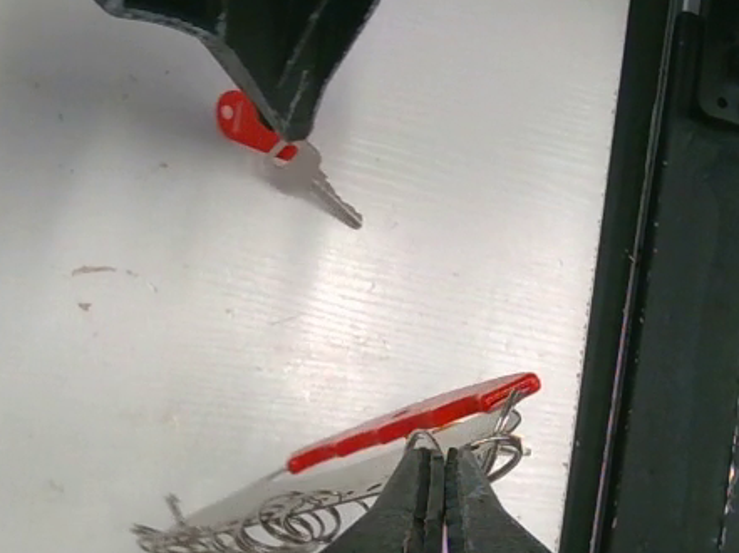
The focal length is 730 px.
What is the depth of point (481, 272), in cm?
36.0
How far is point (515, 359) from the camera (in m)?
0.360
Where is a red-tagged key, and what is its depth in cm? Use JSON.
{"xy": [238, 128], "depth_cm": 33.7}
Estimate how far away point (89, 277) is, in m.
0.318
